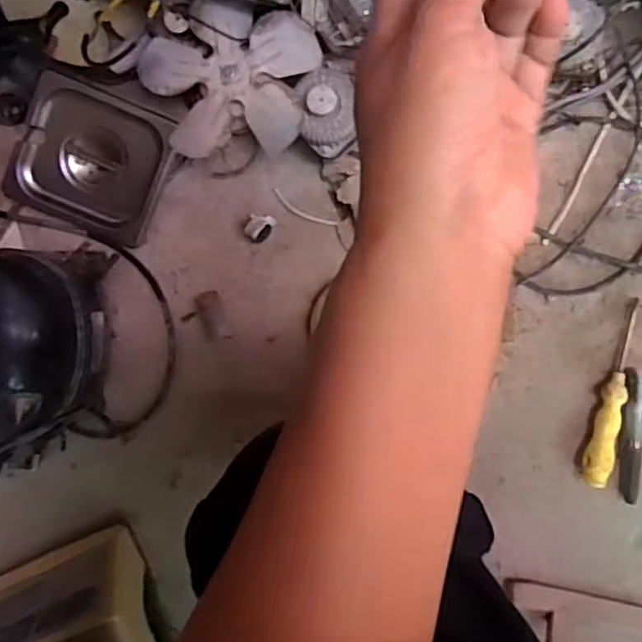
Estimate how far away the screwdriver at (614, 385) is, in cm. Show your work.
Edge pixels: (638, 298), (592, 486)
Physical size parallel to the image plane ≈ 21.0 cm
Apparent size = √((638 - 592)² + (486 - 298)²) = 194 px
Focal length ≈ 630 px
Depth = focal length · physical size / apparent size = 630 · 21.0 / 194 = 68.2 cm
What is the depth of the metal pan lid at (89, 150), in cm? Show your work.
Edge pixels: (15, 146), (158, 199)
Physical size parallel to the image plane ≈ 17.4 cm
Apparent size = √((158 - 15)² + (199 - 146)²) = 153 px
Depth = focal length · physical size / apparent size = 630 · 17.4 / 153 = 71.6 cm
